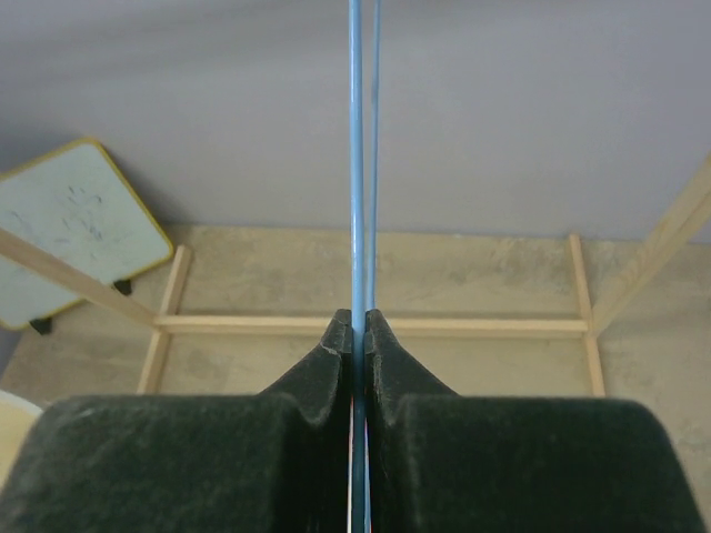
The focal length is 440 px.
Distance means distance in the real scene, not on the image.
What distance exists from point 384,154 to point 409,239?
0.533 ft

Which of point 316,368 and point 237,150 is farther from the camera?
point 237,150

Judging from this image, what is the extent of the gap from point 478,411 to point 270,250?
690 mm

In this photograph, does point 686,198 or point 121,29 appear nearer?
point 686,198

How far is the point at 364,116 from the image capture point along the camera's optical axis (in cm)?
48.9

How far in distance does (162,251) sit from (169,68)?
0.325 m

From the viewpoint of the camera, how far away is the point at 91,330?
27.63 inches

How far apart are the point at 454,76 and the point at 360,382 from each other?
0.400m

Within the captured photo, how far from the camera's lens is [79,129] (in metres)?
0.594

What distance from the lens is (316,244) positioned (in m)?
0.691

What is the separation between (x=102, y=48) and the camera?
467mm

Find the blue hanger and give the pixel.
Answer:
(358, 166)

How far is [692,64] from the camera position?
1.220 ft

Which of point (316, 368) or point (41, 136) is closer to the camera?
point (316, 368)

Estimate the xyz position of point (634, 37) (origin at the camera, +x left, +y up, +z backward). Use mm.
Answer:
(-228, 197, -361)

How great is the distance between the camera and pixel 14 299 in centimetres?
67.9

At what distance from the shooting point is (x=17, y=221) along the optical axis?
63.1 centimetres

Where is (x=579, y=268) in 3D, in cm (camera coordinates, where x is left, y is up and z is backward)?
(-28.4, 0.6, -56.9)
